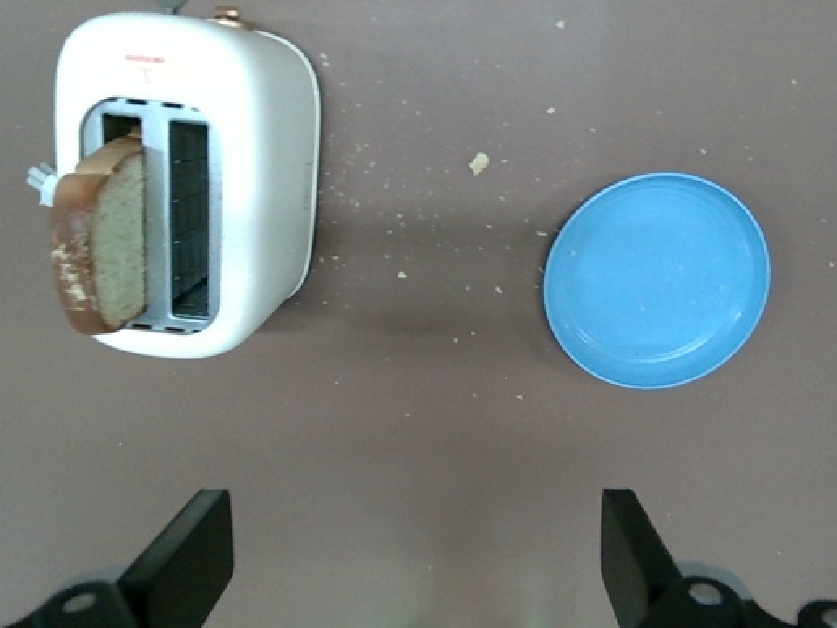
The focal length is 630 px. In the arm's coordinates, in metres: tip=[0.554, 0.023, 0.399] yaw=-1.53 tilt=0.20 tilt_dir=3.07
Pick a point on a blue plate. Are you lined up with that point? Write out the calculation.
Blue plate: pixel (656, 279)
Spot straight below the gripper: (456, 205)
Offset right in the image ~ 0.179 m
Offset up in the image ~ -0.068 m
Image right, in the arm's axes = (cos(yaw), sin(yaw)) = (cos(-1.53), sin(-1.53)) = (0.041, -0.999)
Image up, in the arm's axes = (-sin(yaw), cos(yaw)) = (0.999, 0.041)
Move = offset right * image right + offset up * image up = 0.179 * (0.041, -0.999) + (-0.068) * (0.999, 0.041) = (-0.061, -0.182) m
Goal = tip + move = (0.554, 0.023) + (-0.061, -0.182) = (0.493, -0.159) m
Length of the move = sqrt((-0.061)**2 + (-0.182)**2) = 0.192 m
Lined up (within 0.02 m)? 0.192 >= 0.02, so no
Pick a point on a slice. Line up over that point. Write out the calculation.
Slice: pixel (99, 254)
Spot straight below the gripper: (456, 205)
Offset right in the image ~ -0.191 m
Offset up in the image ~ 0.018 m, after correcting for the viewing angle (in raw pixels, the point is below the landing spot)
Image right, in the arm's axes = (cos(yaw), sin(yaw)) = (cos(-1.53), sin(-1.53)) = (0.041, -0.999)
Image up, in the arm's axes = (-sin(yaw), cos(yaw)) = (0.999, 0.041)
Move = offset right * image right + offset up * image up = -0.191 * (0.041, -0.999) + 0.018 * (0.999, 0.041) = (0.010, 0.192) m
Goal = tip + move = (0.554, 0.023) + (0.010, 0.192) = (0.564, 0.215) m
Length of the move = sqrt(0.010**2 + 0.192**2) = 0.192 m
Already lined up (within 0.02 m)? 0.192 >= 0.02, so no
